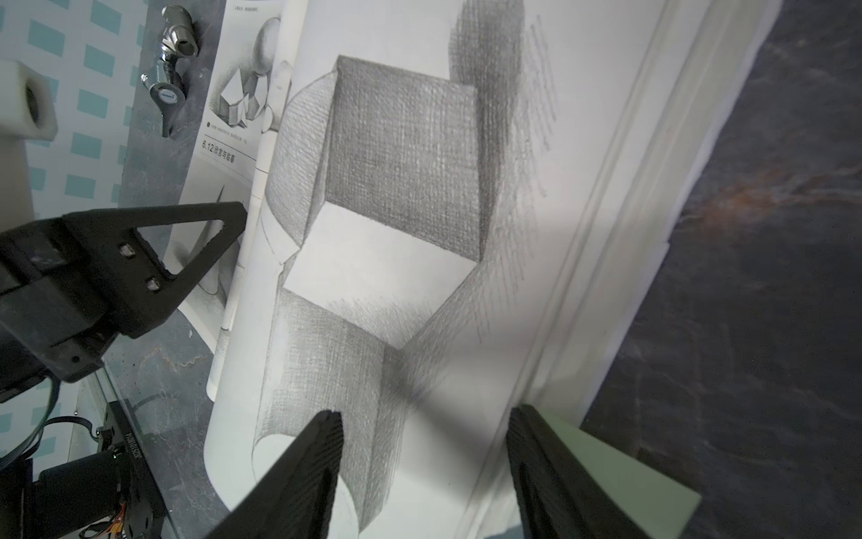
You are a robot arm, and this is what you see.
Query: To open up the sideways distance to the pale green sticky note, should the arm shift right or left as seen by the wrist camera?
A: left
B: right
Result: A
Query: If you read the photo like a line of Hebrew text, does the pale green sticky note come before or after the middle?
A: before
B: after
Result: A
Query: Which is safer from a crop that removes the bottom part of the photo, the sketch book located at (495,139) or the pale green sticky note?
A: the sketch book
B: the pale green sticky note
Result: A
